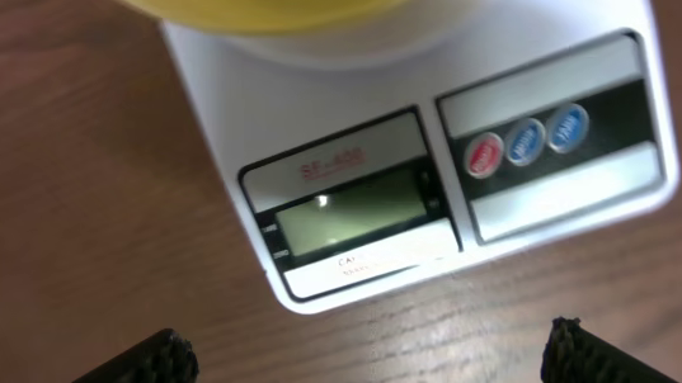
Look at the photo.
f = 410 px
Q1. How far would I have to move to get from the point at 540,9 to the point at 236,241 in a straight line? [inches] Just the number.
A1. 5.5

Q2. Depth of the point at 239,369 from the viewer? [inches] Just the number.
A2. 7.2

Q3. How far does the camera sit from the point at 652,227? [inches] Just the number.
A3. 5.9

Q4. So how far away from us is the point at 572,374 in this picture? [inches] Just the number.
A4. 3.1

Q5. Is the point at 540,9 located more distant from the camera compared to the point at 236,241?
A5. Nope.

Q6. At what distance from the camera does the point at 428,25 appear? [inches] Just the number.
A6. 5.0

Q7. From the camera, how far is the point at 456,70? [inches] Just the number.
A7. 5.3

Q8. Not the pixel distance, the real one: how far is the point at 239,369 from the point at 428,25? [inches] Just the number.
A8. 6.2

